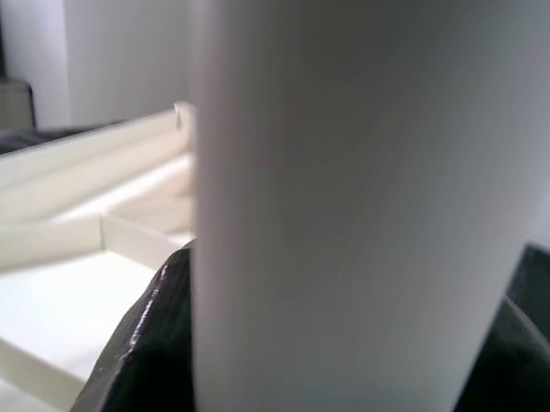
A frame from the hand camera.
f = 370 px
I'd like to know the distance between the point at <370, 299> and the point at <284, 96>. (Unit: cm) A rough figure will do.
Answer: The point at <370, 299> and the point at <284, 96> sit about 3 cm from each other.
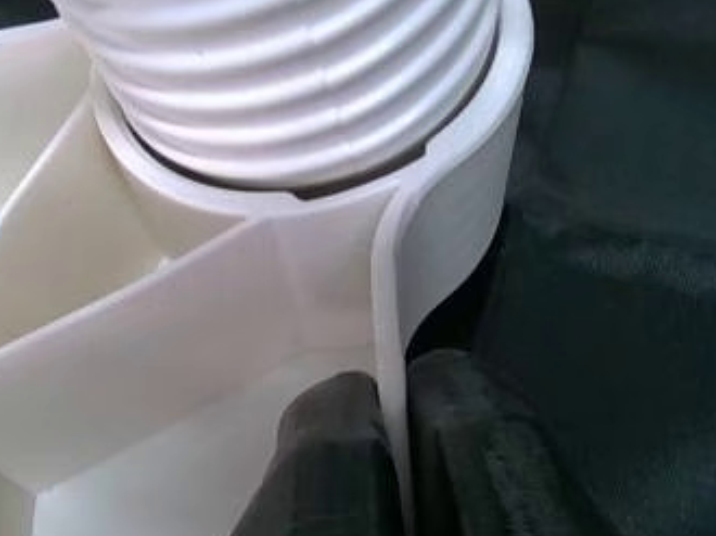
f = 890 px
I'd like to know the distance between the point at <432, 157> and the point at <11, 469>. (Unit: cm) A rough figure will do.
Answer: The point at <432, 157> and the point at <11, 469> sit about 7 cm from each other.
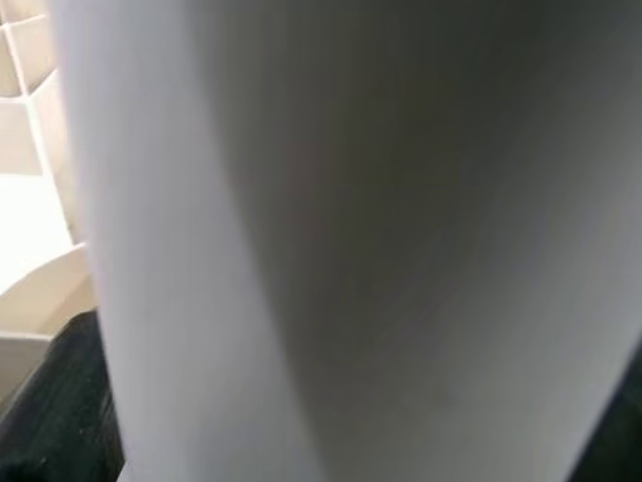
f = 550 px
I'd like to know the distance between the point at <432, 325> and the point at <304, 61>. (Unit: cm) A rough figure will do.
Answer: The point at <432, 325> and the point at <304, 61> sit about 3 cm from each other.
